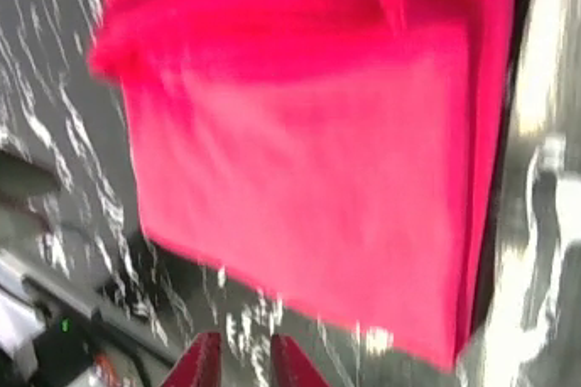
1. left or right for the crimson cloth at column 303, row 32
right
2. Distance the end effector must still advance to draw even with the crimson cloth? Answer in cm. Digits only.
10.8
